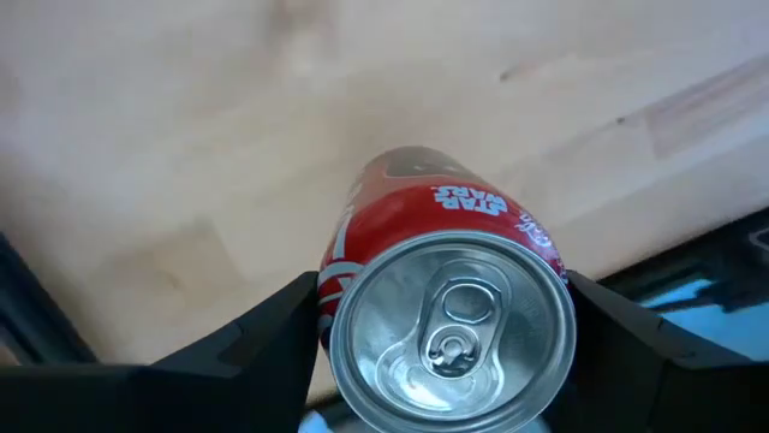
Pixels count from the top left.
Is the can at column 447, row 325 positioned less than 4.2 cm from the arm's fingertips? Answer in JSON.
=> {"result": true}
